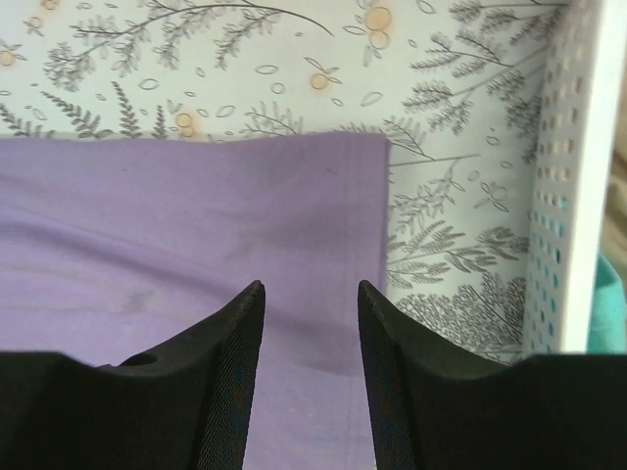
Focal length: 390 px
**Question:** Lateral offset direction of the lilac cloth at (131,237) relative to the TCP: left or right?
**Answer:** left

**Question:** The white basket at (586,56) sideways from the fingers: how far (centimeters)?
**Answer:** 9.4 right

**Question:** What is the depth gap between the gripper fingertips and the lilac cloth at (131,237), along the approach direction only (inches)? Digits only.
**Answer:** 2.8

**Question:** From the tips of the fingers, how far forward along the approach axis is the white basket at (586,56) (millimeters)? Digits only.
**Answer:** 51

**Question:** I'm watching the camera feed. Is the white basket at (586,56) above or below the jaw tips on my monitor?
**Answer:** above

